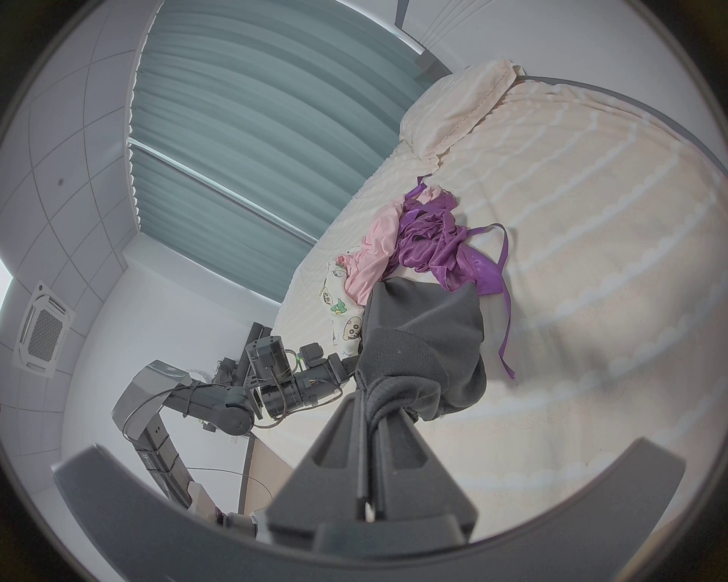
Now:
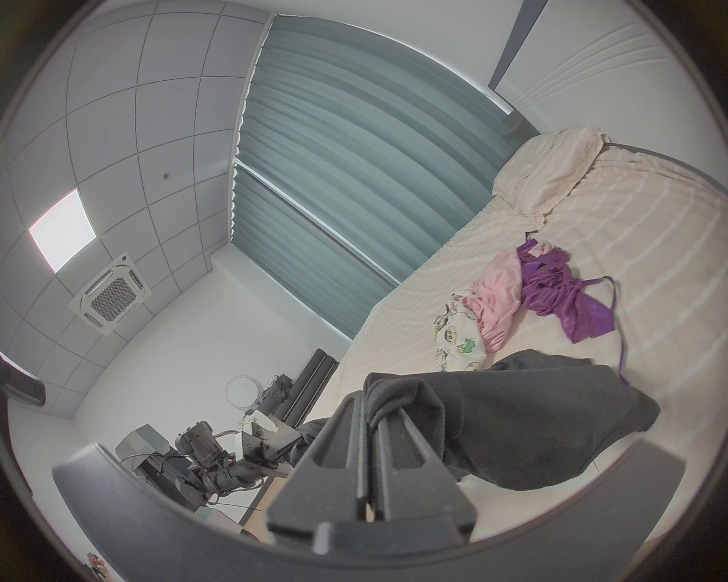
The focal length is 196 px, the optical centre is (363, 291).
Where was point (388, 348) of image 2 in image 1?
[302, 314]
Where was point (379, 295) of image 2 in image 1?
[300, 257]
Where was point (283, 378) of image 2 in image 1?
[226, 361]
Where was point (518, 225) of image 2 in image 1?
[414, 170]
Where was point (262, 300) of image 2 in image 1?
[184, 286]
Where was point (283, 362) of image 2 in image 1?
[222, 344]
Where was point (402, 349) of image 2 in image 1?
[311, 314]
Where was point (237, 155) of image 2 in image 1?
[130, 134]
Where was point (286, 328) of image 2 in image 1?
[216, 310]
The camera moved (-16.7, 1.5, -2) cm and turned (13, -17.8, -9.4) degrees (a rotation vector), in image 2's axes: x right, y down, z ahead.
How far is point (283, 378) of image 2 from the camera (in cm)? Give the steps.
Same point in image 1: (226, 361)
Lens distortion: too large to triangulate
Depth ≈ 246.5 cm
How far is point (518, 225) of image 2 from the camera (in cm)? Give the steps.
Same point in image 1: (414, 170)
Lens distortion: too large to triangulate
Depth ≈ 57.4 cm
